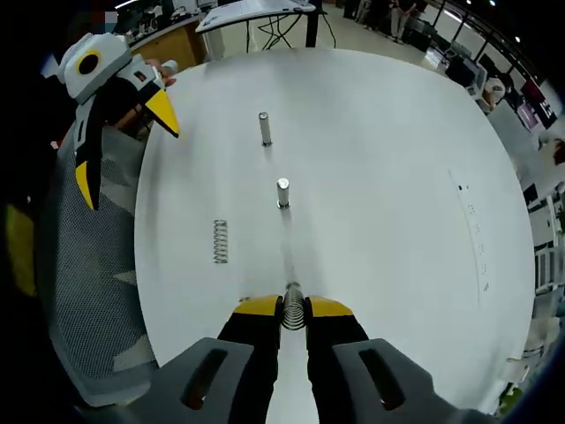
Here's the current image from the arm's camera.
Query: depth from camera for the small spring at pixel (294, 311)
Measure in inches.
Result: 4.2 in
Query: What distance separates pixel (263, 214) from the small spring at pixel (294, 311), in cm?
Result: 14.1 cm
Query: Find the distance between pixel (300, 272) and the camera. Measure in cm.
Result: 20.9 cm
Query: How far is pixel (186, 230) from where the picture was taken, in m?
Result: 0.220 m
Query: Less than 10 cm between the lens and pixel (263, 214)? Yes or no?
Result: No
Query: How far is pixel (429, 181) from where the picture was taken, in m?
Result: 0.250 m
